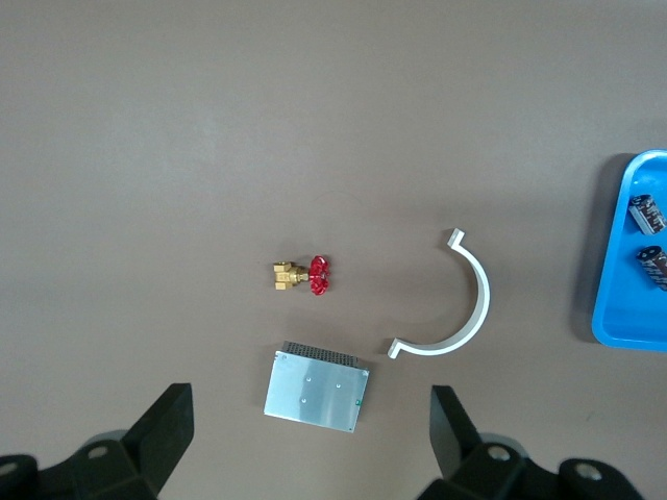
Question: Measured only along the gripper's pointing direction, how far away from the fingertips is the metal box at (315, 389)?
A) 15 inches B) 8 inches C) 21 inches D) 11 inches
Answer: A

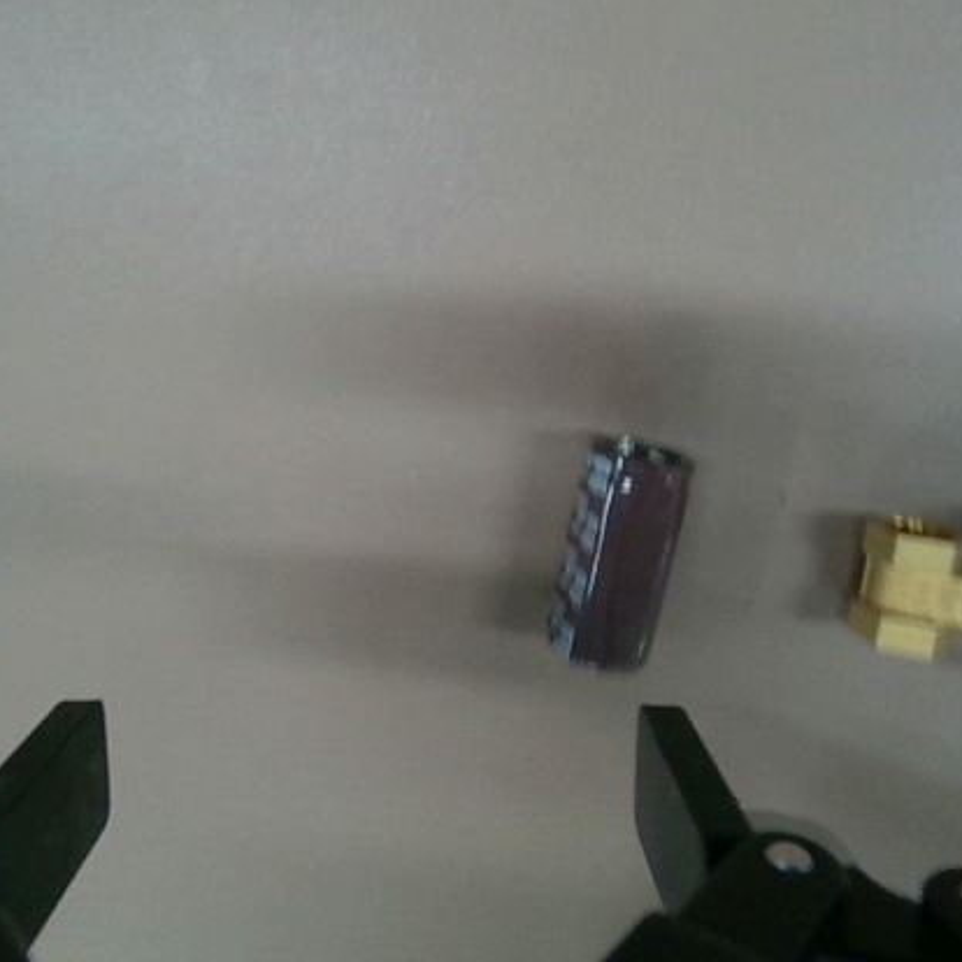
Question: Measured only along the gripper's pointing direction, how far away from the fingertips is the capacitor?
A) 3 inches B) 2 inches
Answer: A

